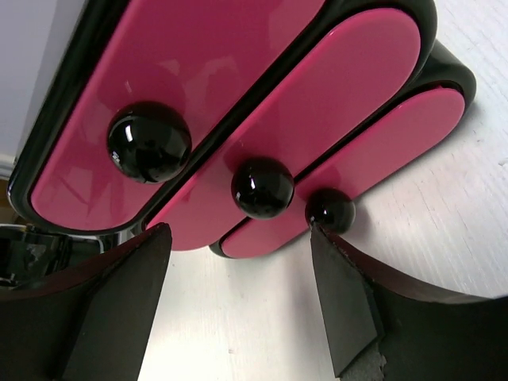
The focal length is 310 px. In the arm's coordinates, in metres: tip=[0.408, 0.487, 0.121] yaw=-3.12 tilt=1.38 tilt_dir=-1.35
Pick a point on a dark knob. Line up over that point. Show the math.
Dark knob: pixel (329, 209)
Going straight down, the gripper lands at: (343, 260)
Offset right in the picture ≈ 0.016 m (measured in the arm's xy plane; from this camera angle, the point appears left of the landing spot)
Offset up in the picture ≈ 0.022 m
Picture right, in the arm's axes = (cos(yaw), sin(yaw)) = (cos(-3.12), sin(-3.12)) = (-1.000, -0.022)
Picture up, in the arm's axes = (-sin(yaw), cos(yaw)) = (0.022, -1.000)
Move = offset right * picture right + offset up * picture up = 0.016 * (-1.000, -0.022) + 0.022 * (0.022, -1.000) = (-0.016, -0.022) m
Target = tip + move = (0.408, 0.487) + (-0.016, -0.022) = (0.392, 0.465) m
Distance to move = sqrt((-0.016)^2 + (-0.022)^2) = 0.027 m
Lined up already (within 0.02 m)? 0.027 >= 0.02, so no
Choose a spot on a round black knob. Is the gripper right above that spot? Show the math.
Round black knob: pixel (148, 139)
Going straight down, the gripper lands at: (343, 260)
Offset right in the picture ≈ 0.015 m (measured in the arm's xy plane; from this camera angle, the point appears left of the landing spot)
Offset up in the picture ≈ 0.017 m
Picture right, in the arm's axes = (cos(yaw), sin(yaw)) = (cos(-3.12), sin(-3.12)) = (-1.000, -0.022)
Picture up, in the arm's axes = (-sin(yaw), cos(yaw)) = (0.022, -1.000)
Move = offset right * picture right + offset up * picture up = 0.015 * (-1.000, -0.022) + 0.017 * (0.022, -1.000) = (-0.015, -0.017) m
Target = tip + move = (0.408, 0.487) + (-0.015, -0.017) = (0.393, 0.470) m
Distance to move = sqrt((-0.015)^2 + (-0.017)^2) = 0.023 m
Lined up (within 0.02 m)? 0.023 >= 0.02, so no
